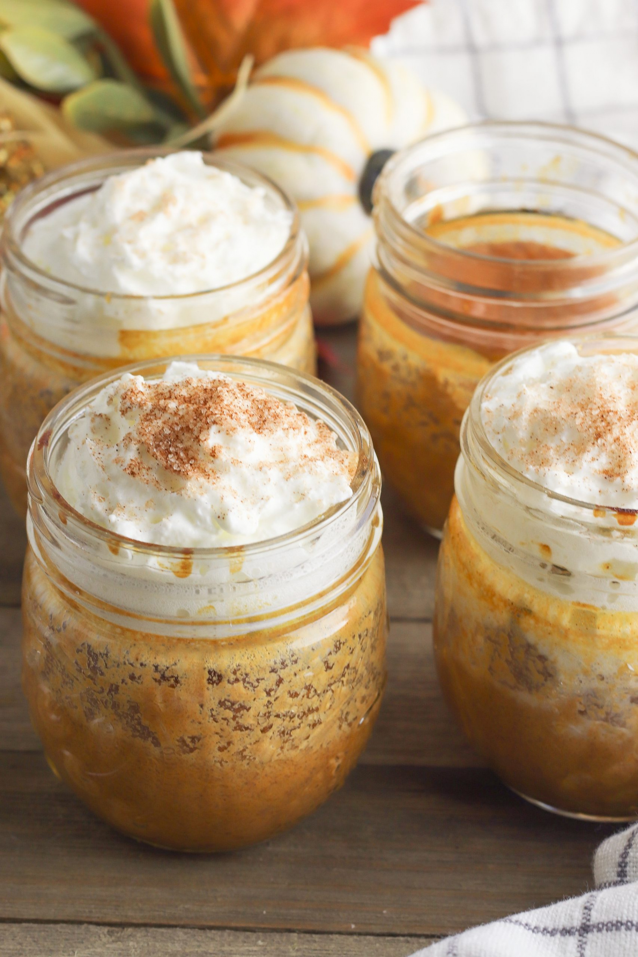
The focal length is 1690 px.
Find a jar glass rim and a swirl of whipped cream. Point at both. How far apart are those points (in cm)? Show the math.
Jar glass rim: pixel (231, 368), depth ≈ 39.8 cm
Swirl of whipped cream: pixel (200, 462), depth ≈ 35.5 cm
Gap in the image plane ≈ 2.3 cm
Depth gap = 39.8 − 35.5 = 4.3 cm
Distance = √(gap in the image plane² + depth gap²) = √(2.3² + 4.3²) = 4.9 cm
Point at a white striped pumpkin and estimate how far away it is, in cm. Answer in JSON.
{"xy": [331, 150], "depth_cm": 55.0}
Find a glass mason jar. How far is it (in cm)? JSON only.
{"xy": [206, 647], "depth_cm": 35.5}
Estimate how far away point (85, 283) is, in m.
0.431
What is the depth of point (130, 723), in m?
0.361
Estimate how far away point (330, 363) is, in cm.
55.8
